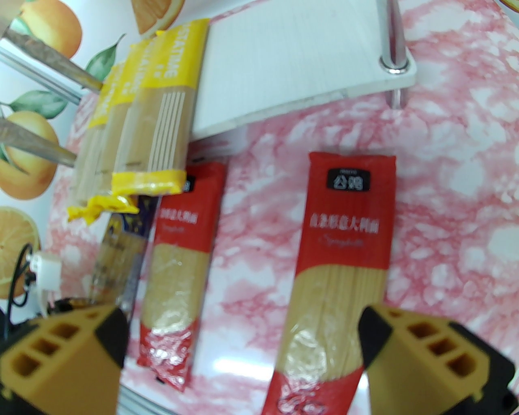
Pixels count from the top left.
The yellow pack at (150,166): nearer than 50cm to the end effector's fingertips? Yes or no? Yes
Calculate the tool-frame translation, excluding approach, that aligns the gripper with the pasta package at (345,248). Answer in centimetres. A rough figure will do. You'd move 8cm to the right and 5cm down.
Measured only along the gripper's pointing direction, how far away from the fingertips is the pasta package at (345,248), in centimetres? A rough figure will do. 11cm along the approach axis.
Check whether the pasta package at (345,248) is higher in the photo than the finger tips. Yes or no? Yes.
